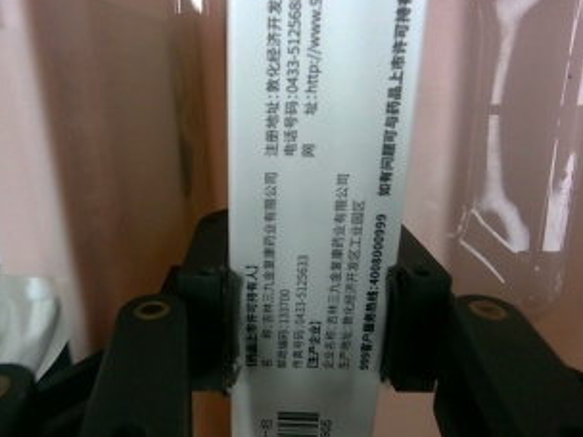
Range to the point at [507, 140]?

176 mm.

what is distance of the point at [355, 424] to the camera

73 mm.

In this picture, how far from the camera is the point at [313, 349]?

67 mm.

What's the camera depth reading for the point at [445, 18]?

162 mm.

What is the depth value of the point at [365, 365]?

69 mm.

